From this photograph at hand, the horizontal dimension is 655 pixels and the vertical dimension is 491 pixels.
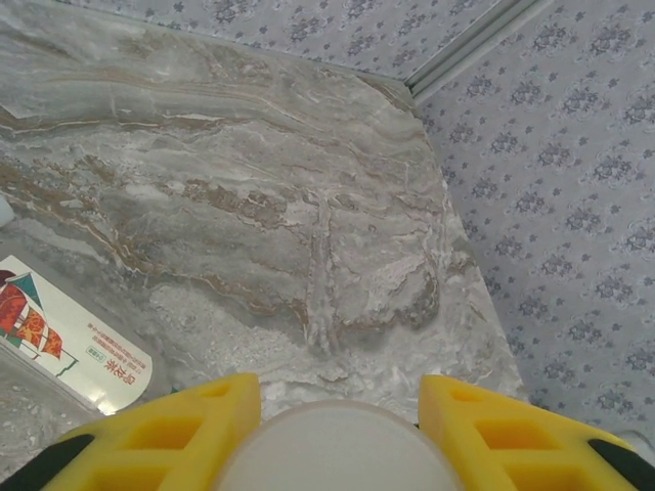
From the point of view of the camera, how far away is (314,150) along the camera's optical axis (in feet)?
1.777

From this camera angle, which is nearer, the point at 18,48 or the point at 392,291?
the point at 18,48

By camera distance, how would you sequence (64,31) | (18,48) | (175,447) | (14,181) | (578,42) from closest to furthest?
(175,447) → (14,181) → (18,48) → (64,31) → (578,42)

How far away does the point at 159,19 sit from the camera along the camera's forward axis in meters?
0.464

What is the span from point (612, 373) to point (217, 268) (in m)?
0.628

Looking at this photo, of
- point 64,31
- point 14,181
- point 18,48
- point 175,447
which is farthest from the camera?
point 64,31

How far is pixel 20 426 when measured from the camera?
0.889ft

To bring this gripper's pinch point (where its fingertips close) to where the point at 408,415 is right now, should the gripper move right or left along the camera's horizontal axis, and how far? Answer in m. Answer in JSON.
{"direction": "right", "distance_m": 0.091}

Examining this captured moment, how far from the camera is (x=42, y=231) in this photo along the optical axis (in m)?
0.316

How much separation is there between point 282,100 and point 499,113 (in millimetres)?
400

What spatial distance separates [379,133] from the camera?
2.120ft

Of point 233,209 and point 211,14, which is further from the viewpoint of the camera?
point 211,14

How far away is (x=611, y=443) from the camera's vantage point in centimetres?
6.1

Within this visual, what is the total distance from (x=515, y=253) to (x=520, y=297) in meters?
0.080

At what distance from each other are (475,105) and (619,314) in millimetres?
424

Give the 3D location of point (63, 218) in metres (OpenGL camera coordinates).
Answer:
(-0.222, 0.023, -0.329)

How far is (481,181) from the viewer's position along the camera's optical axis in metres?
0.745

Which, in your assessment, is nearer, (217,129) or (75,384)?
(75,384)

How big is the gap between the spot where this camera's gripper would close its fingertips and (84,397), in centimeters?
22.9

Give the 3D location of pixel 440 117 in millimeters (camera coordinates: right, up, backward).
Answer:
(214, 255, -792)

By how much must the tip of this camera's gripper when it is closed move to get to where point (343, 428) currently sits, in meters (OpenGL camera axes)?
(0.001, 0.003, 0.023)

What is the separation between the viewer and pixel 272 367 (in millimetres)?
400

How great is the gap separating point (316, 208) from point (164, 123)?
19.8 cm

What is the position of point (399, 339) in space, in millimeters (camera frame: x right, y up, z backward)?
(87, -121, -521)

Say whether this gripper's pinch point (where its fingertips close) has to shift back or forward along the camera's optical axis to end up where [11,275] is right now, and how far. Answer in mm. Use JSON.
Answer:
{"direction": "forward", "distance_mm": 147}

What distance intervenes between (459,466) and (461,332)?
57.8 cm

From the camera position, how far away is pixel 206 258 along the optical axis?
0.395 metres
